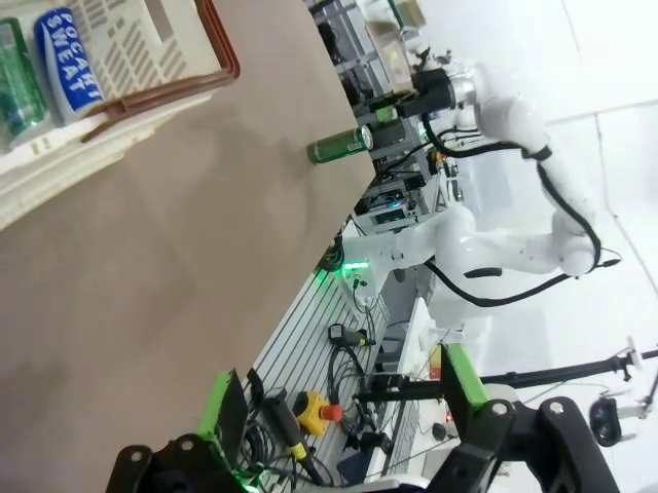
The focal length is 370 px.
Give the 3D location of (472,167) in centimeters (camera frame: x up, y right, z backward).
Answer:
(68.1, 114.6, -280.3)

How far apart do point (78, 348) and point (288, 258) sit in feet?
1.321

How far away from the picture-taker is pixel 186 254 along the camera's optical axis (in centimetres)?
46.1

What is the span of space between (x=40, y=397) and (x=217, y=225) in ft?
1.099

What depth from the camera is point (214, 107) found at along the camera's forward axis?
545 millimetres

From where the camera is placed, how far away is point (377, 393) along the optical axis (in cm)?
78.1

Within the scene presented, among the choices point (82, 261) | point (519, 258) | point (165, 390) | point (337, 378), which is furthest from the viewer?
point (337, 378)

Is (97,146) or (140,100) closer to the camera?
(140,100)

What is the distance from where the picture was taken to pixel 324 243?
2.546 feet

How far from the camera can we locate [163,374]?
1.288ft

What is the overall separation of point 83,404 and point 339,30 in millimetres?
4347

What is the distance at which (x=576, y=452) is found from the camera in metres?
0.070

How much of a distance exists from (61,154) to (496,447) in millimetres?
239

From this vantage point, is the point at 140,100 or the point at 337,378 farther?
the point at 337,378

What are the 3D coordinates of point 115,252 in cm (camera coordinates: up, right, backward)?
(0.0, -23.8, -36.8)

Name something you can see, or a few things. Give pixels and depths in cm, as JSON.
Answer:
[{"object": "basket", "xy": [222, 62], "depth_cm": 27.2}, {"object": "standing green can", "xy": [343, 145], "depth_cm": 74.9}, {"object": "blue can", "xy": [63, 59], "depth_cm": 27.2}]

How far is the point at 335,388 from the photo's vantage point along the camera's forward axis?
95.2 centimetres

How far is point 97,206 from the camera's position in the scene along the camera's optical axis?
0.352 m
